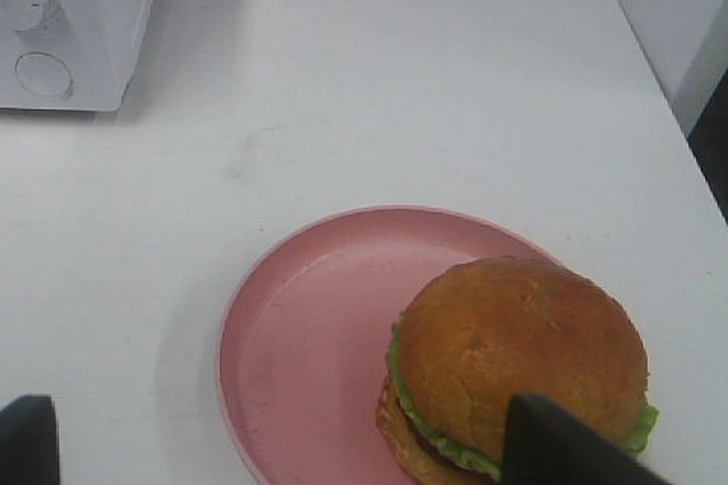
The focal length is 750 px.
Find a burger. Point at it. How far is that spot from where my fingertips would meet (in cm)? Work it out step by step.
Where the fingertips would meet: pixel (283, 447), depth ≈ 12.0 cm
Burger: pixel (511, 350), depth ≈ 29.9 cm
Ahead = object depth - fingertip depth = 29.9 - 12.0 = 17.9 cm
Right of the fingertips ≈ 9.0 cm
Down from the fingertips ≈ 0.8 cm
Total distance = sqrt(ahead^2 + right^2 + down^2) = sqrt(17.9^2 + 9.0^2 + 0.8^2) = 20.1 cm
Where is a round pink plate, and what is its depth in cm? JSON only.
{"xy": [298, 358], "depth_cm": 40.8}
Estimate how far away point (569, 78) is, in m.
0.582
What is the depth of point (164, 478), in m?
0.369
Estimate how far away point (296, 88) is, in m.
0.570
